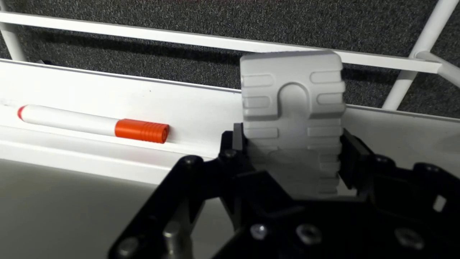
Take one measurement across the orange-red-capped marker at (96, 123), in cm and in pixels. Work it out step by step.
Real span ≈ 13.7 cm
Opposite edges: (17, 112), (167, 134)
Apparent span = √((167 - 17)² + (134 - 112)²) = 152 px
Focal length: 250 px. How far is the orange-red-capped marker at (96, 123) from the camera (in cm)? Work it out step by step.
Depth = focal length · real span / apparent span = 250 · 13.7 / 152 = 22.5 cm
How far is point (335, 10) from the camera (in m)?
0.732
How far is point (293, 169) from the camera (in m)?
0.157
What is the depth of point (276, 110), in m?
0.144
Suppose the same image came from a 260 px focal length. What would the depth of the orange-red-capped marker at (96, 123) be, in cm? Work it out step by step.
Depth = focal length · real span / apparent span = 260 · 13.7 / 152 = 23.4 cm
